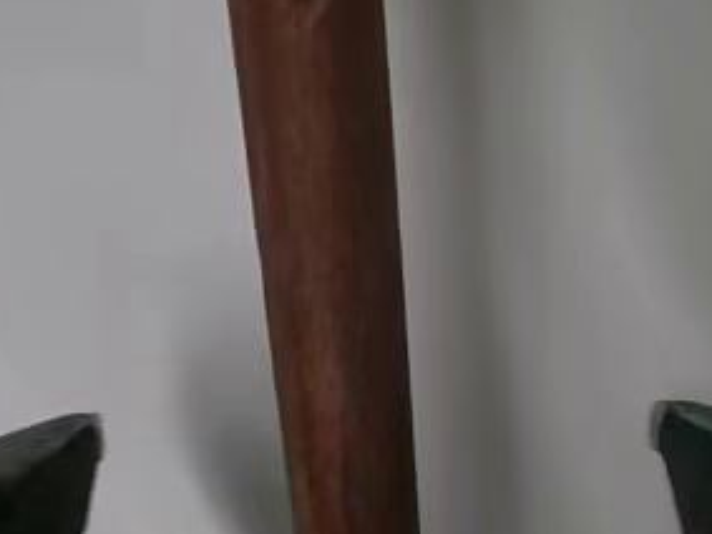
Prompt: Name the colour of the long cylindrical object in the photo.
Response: It is dark reddish-brown.

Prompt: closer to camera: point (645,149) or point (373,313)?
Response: point (373,313)

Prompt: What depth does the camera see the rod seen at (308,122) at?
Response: 8.2cm

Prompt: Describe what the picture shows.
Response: A reddish-brown rod that looks like wood runs from the top to the bottom of the view against a plain pale grey background, with dark gripper fingertips at the left and right edges.

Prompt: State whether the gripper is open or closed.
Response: The gripper is open.

